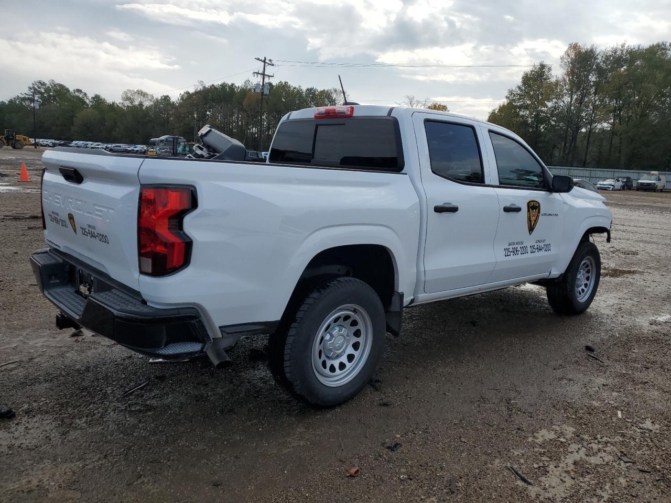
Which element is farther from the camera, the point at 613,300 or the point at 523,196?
the point at 613,300

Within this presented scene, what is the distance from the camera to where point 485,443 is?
2916 mm

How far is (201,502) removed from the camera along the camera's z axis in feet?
7.66

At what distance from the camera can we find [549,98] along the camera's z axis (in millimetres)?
66250

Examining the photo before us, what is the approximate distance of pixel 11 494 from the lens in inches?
91.0

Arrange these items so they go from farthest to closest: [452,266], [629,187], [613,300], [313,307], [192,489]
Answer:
[629,187]
[613,300]
[452,266]
[313,307]
[192,489]

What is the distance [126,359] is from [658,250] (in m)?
10.7

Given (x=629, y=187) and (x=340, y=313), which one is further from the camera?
(x=629, y=187)

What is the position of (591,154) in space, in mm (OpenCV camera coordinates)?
(35768, -13537, 68938)

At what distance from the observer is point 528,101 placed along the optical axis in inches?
2672

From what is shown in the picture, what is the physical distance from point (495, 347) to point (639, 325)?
1964mm

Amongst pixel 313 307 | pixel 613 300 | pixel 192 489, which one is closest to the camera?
pixel 192 489

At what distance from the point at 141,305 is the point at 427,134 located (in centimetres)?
245

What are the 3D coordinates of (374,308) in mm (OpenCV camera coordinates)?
(258, 379, 3248)

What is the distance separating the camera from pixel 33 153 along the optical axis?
48156 mm

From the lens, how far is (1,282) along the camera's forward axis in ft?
18.7

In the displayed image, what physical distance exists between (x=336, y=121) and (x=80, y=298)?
2.37 metres

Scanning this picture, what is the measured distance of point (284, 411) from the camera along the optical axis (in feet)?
10.6

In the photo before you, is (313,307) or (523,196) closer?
(313,307)

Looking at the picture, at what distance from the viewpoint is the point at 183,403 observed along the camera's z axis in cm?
324

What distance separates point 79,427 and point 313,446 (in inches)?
54.6

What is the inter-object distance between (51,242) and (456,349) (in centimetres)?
337

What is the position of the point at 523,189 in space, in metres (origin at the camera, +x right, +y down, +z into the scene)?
(1.72, -0.57, 4.52)
